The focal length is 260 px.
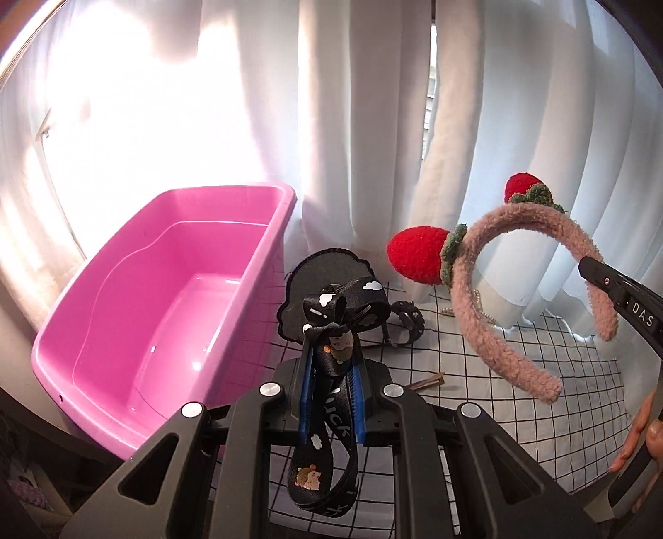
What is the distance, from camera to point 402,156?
0.30m

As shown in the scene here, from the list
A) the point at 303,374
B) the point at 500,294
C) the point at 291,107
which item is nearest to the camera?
the point at 303,374

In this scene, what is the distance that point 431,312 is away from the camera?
1.376 ft

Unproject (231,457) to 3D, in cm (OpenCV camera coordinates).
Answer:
(-2.5, 4.4, 4.8)

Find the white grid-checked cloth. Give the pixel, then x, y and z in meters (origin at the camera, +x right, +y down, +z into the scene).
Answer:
(476, 373), at (0.230, 0.150, 0.336)

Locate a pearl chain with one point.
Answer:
[489,319]

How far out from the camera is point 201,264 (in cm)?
43.3

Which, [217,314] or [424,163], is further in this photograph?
[217,314]

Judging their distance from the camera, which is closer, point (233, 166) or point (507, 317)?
point (233, 166)

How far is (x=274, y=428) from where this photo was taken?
6.5 cm

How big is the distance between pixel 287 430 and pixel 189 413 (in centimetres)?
3.1

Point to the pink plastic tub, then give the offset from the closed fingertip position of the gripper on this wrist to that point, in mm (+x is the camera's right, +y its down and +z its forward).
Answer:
(166, 298), offset (-288, -1, 246)

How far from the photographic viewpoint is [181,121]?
0.32m

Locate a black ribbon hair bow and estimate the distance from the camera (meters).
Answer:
(335, 331), 0.102 meters

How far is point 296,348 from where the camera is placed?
1.194 feet

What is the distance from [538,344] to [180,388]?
631mm

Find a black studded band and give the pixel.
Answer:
(408, 321)

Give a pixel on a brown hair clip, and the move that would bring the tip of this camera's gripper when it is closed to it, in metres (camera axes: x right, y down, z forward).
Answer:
[427, 382], offset (0.139, 0.113, 0.195)

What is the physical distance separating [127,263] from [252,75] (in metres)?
0.31

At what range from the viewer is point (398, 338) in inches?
15.04

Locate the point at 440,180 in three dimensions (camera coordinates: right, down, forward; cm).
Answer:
(14.1, -12.7, 28.9)

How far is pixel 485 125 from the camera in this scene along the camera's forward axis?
0.25 meters

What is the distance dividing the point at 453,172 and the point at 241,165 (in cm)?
28.9
